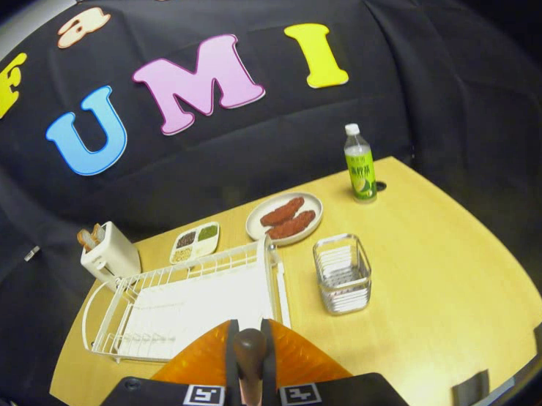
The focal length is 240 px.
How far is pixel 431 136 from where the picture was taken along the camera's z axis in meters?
0.75

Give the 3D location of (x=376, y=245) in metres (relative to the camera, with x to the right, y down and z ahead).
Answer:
(0.200, 0.087, 0.416)

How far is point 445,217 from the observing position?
395 millimetres

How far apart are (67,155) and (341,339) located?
984mm

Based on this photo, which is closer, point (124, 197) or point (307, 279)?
point (307, 279)

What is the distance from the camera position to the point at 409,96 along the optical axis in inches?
28.61

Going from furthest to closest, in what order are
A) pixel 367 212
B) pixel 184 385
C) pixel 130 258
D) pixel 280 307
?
pixel 130 258 > pixel 367 212 > pixel 280 307 > pixel 184 385

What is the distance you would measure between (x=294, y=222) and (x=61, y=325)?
1.20 meters

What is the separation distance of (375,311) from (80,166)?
959 mm

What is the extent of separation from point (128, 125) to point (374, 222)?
760 millimetres

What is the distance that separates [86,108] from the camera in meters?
0.56

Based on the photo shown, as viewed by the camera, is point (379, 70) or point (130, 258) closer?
point (130, 258)

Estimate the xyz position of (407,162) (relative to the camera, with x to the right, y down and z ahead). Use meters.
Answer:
(0.574, -0.206, 0.882)

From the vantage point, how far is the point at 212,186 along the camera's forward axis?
78.3 cm

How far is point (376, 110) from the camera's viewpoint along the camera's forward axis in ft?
2.50

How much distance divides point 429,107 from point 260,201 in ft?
2.47

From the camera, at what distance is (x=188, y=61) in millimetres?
578

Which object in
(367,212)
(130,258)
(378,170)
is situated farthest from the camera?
(378,170)

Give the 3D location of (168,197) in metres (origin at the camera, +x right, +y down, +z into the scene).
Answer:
(-0.352, -0.026, 0.774)

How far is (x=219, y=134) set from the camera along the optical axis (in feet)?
2.33

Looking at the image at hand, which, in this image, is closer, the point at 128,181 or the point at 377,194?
the point at 377,194

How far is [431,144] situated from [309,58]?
576 mm

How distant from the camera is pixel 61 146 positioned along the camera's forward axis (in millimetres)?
585
